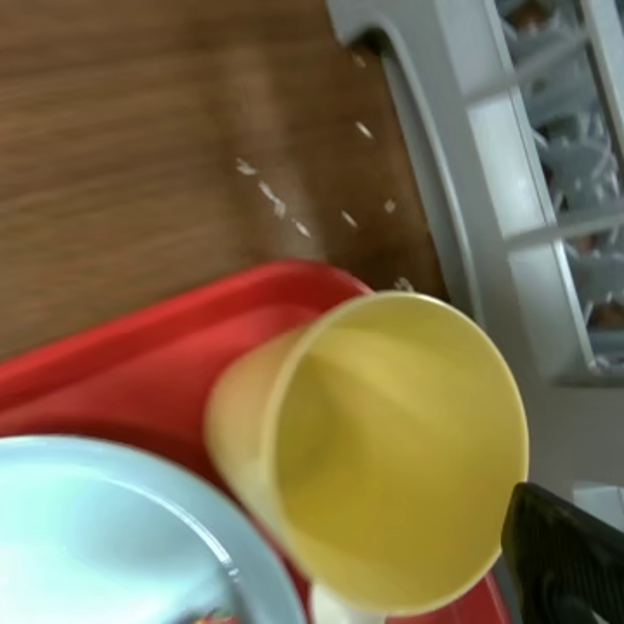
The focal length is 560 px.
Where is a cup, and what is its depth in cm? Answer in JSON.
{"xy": [370, 442], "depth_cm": 19.3}
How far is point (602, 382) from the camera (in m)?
0.178
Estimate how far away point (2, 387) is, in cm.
17.5
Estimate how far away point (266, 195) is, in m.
0.226
